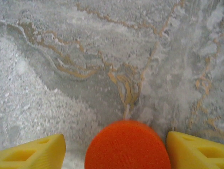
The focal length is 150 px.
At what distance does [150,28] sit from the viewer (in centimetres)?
10.6

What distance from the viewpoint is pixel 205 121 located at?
92 millimetres

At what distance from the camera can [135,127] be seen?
0.275 ft

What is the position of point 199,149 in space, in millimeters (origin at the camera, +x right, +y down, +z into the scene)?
(42, 31, 69)

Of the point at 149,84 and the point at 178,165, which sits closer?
the point at 178,165

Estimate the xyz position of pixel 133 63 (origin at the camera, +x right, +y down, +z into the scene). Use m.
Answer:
(0.016, -0.015, 0.106)

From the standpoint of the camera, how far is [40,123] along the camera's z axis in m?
0.117

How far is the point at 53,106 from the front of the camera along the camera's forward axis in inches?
4.55

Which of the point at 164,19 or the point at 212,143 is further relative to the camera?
the point at 164,19

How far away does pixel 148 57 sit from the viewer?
0.104 meters

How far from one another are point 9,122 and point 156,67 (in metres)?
0.127

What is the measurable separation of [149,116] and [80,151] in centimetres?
5.7

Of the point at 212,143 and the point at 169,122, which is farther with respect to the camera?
the point at 169,122

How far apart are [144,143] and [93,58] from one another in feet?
0.231

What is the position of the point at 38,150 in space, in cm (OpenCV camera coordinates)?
(-3.5, 3.2, 7.0)

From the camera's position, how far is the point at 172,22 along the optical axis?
0.339ft

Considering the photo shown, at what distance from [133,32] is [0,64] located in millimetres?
121

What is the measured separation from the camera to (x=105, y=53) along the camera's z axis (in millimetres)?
111

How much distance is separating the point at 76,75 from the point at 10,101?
64 mm

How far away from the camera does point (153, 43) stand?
10.5 centimetres

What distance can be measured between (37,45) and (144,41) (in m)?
0.091
